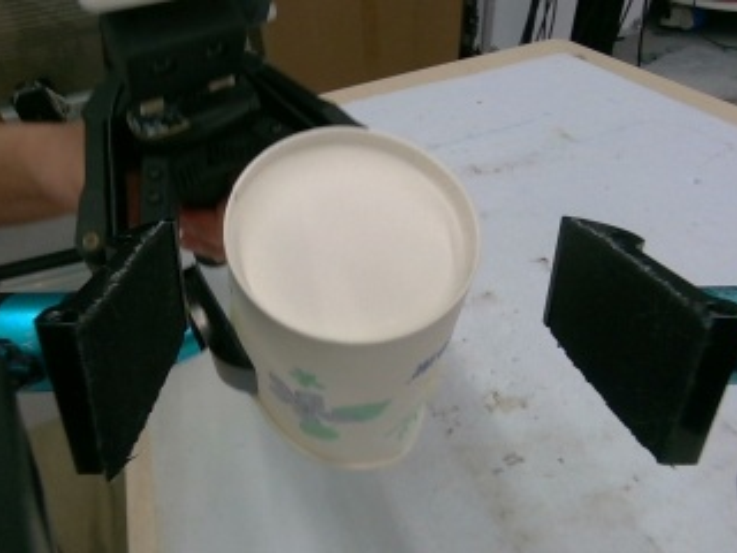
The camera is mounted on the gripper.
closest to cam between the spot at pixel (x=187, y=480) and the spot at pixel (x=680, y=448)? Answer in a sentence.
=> It's the spot at pixel (x=680, y=448).
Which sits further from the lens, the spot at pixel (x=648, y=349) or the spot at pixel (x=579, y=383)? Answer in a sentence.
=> It would be the spot at pixel (x=579, y=383).
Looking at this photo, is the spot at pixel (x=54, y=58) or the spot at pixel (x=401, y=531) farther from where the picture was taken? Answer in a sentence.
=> The spot at pixel (x=54, y=58) is further.
